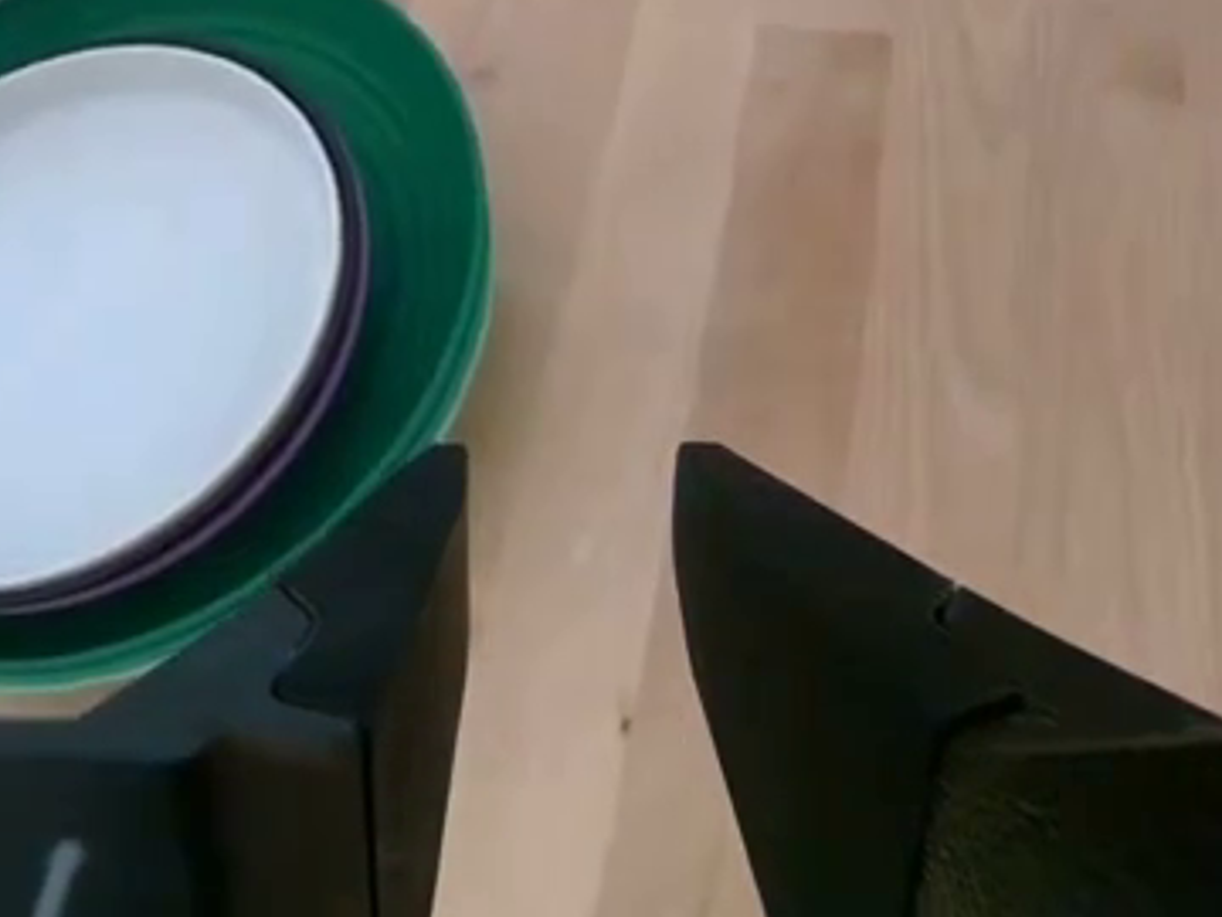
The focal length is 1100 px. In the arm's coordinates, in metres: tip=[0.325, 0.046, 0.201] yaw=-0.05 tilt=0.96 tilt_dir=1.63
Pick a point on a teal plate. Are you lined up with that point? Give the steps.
Teal plate: pixel (252, 5)
Going straight down, the gripper lands at: (646, 847)
Gap right in the image ≈ -0.113 m
Gap up in the image ≈ 0.269 m
Image right, in the arm's axes = (cos(yaw), sin(yaw)) = (cos(-0.05), sin(-0.05)) = (0.999, -0.050)
Image up, in the arm's axes = (-sin(yaw), cos(yaw)) = (0.050, 0.999)
Move = gap right · image right + gap up · image up = -0.113 · (0.999, -0.050) + 0.269 · (0.050, 0.999) = (-0.099, 0.274) m
New position = tip + move = (0.325, 0.046) + (-0.099, 0.274) = (0.226, 0.320) m
Distance to move = √((-0.099)² + 0.274²) = 0.291 m
Lined up (within 0.02 m)? 0.291 ≥ 0.02, so no
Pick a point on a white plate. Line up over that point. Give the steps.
White plate: pixel (59, 307)
Going straight down, the gripper lands at: (646, 847)
Gap right in the image ≈ -0.168 m
Gap up in the image ≈ 0.153 m
Image right, in the arm's axes = (cos(yaw), sin(yaw)) = (cos(-0.05), sin(-0.05)) = (0.999, -0.050)
Image up, in the arm's axes = (-sin(yaw), cos(yaw)) = (0.050, 0.999)
Move = gap right · image right + gap up · image up = -0.168 · (0.999, -0.050) + 0.153 · (0.050, 0.999) = (-0.160, 0.161) m
New position = tip + move = (0.325, 0.046) + (-0.160, 0.161) = (0.165, 0.207) m
Distance to move = √((-0.160)² + 0.161²) = 0.227 m
Lined up before the move (within 0.02 m)? 0.227 ≥ 0.02, so no
